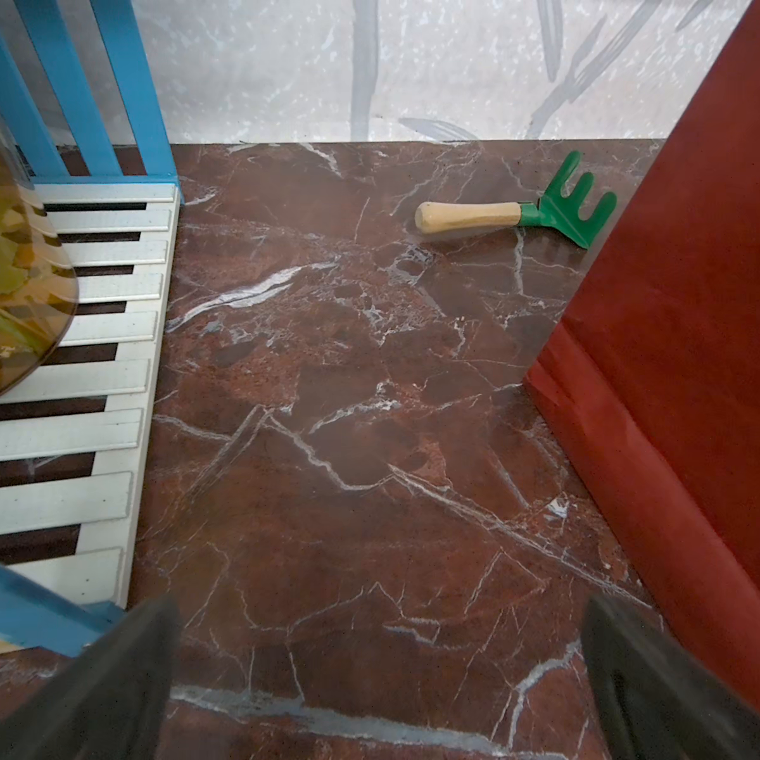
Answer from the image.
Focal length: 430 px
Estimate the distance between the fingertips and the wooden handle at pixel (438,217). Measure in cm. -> 28.4 cm
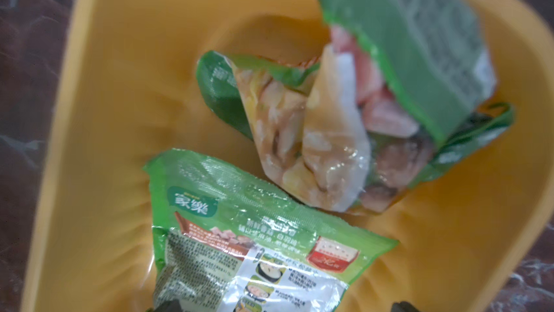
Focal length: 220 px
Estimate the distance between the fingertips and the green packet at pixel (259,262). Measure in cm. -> 3.6 cm
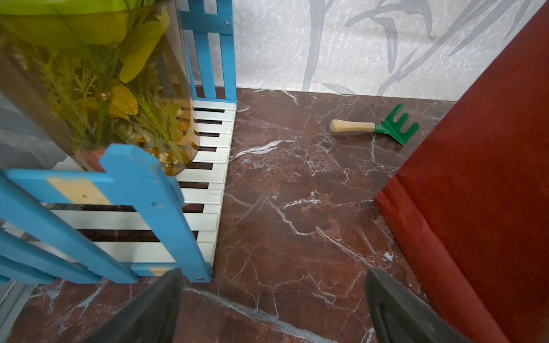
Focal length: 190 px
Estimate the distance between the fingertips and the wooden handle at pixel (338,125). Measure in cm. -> 30.7 cm
